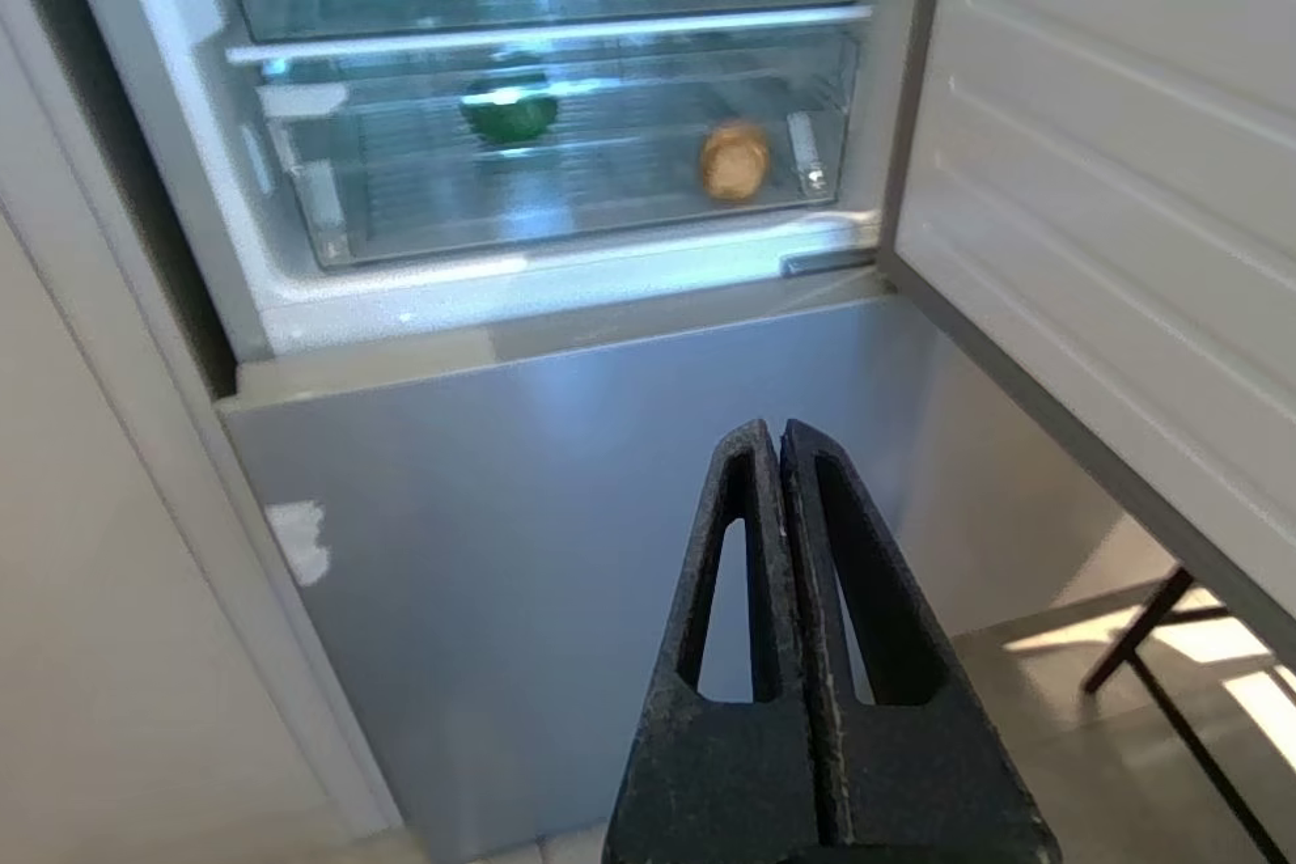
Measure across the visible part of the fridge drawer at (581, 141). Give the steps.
Real size ≈ 46.1 cm
Edge pixels: (283, 166), (847, 119)
Apparent size = sqrt((847 - 283)^2 + (166 - 119)^2) = 566 px
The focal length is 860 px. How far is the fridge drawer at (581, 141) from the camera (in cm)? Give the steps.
Depth = focal length * real size / apparent size = 860 * 46.1 / 566 = 70.0 cm
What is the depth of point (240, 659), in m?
0.902
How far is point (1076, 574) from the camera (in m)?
1.315
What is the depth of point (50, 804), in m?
0.956
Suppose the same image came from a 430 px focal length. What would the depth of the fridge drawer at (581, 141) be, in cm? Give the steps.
Depth = focal length * real size / apparent size = 430 * 46.1 / 566 = 35.0 cm
